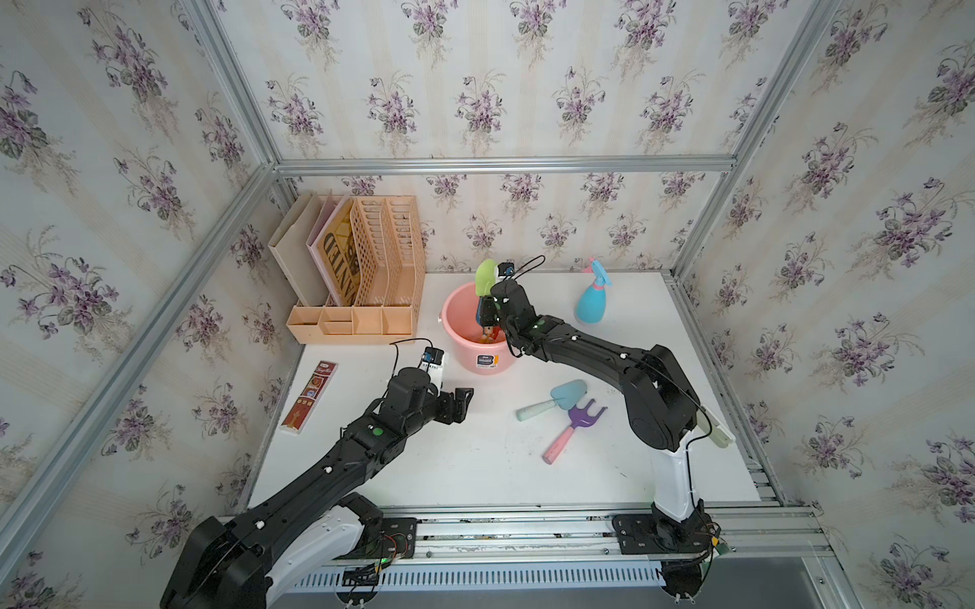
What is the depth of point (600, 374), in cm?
58.6
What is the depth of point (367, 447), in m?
0.567
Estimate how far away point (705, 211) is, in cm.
109.1
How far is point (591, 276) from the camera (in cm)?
100.1
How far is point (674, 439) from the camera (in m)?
0.526
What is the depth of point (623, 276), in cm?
124.7
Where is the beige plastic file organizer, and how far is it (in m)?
(387, 257), 1.079 m
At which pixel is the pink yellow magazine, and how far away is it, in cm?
(332, 243), 94.0 cm
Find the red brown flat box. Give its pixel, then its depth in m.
(318, 380), 0.958 m
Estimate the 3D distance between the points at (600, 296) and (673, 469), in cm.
55.1
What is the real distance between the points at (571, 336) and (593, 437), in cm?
37.6
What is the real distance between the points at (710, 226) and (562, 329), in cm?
73.6
